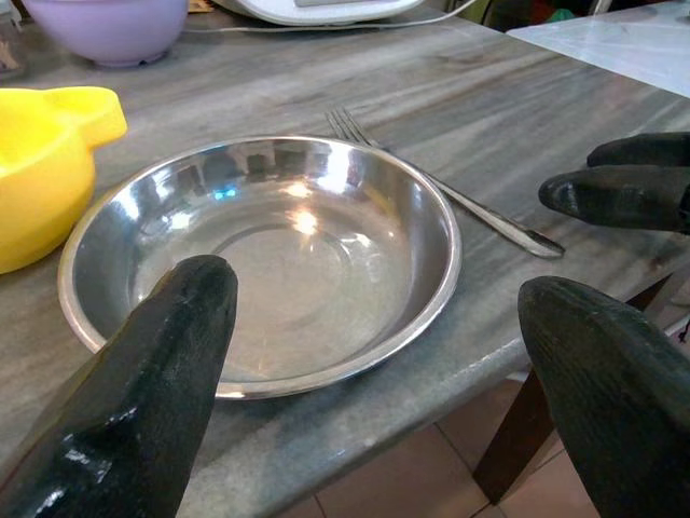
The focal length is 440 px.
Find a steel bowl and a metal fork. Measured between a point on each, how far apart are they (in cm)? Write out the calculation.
Steel bowl: at (339, 240), depth ~ 21.9 cm
Metal fork: at (341, 121), depth ~ 32.5 cm
Offset in the image plane ~ 9.3 cm
Depth offset = 32.5 - 21.9 = 10.6 cm
Straight-line distance = sqrt(offset in the image plane**2 + depth offset**2) = sqrt(9.3**2 + 10.6**2) = 14.1 cm
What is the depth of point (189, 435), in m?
0.072
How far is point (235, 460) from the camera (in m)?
0.144
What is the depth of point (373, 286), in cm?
19.7
